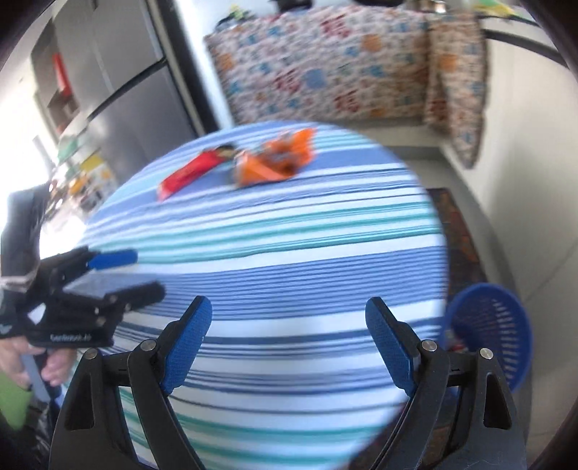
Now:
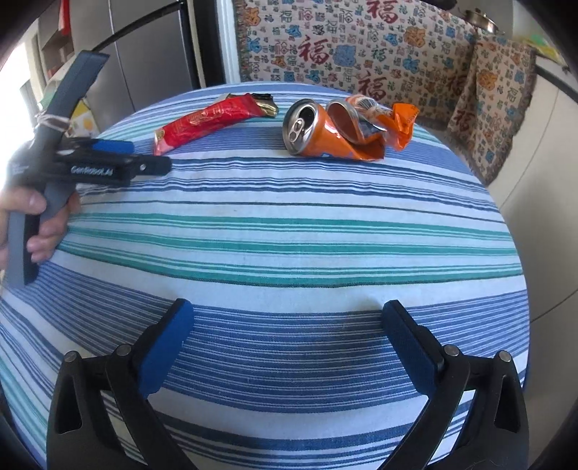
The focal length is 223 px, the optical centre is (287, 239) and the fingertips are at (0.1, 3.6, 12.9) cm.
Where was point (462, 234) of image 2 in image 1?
[364, 211]
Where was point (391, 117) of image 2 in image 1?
[292, 145]
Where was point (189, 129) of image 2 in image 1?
[179, 180]
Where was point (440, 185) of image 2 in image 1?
[346, 180]
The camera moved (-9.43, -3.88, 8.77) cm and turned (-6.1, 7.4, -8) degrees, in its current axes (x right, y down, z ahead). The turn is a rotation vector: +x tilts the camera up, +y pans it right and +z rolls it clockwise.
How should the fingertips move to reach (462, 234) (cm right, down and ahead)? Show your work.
In image 1: (364, 211)
Lens distortion: too large to triangulate
Depth by eye ≈ 13.6 cm
Right of the camera ≈ 13.9 cm
Down from the camera ≈ -0.4 cm
Offset = (right, down, depth) - fingertips = (13.9, -0.4, 13.6) - (0.1, 3.6, 12.9) = (13.8, -4.0, 0.7) cm
Between the fingers? no
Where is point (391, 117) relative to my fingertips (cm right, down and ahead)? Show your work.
In image 1: (292, 145)
Lens distortion: too large to triangulate
Depth by eye ≈ 15.5 cm
Right of the camera ≈ 8.9 cm
Down from the camera ≈ -10.4 cm
Offset = (right, down, depth) - fingertips = (8.9, -10.4, 15.5) - (0.1, 3.6, 12.9) = (8.8, -14.0, 2.6) cm
Between the fingers? no
